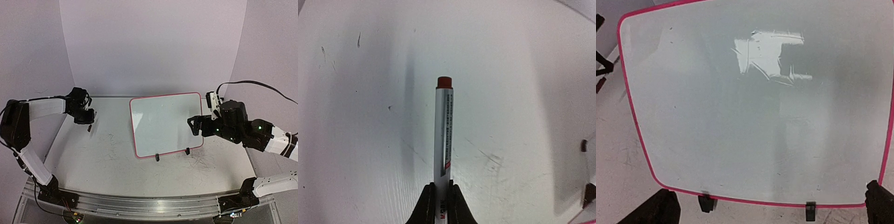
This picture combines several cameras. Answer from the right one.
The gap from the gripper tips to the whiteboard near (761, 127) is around 17.3 cm.
